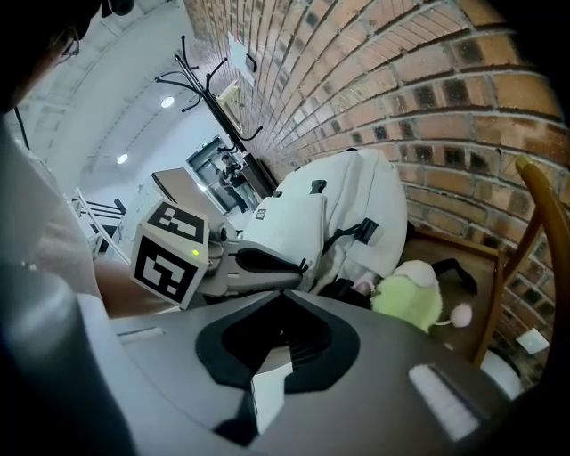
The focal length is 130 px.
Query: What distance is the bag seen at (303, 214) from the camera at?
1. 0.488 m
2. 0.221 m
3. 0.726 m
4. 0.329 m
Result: 2. 0.221 m
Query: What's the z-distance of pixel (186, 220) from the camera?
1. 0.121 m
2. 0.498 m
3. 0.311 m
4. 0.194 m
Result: 1. 0.121 m
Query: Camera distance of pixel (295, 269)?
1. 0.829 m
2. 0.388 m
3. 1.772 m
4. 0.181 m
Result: 4. 0.181 m
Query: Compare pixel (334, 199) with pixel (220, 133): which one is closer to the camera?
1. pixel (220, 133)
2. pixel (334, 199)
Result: 2. pixel (334, 199)
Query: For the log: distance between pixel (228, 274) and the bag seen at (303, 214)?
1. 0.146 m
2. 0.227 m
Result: 1. 0.146 m
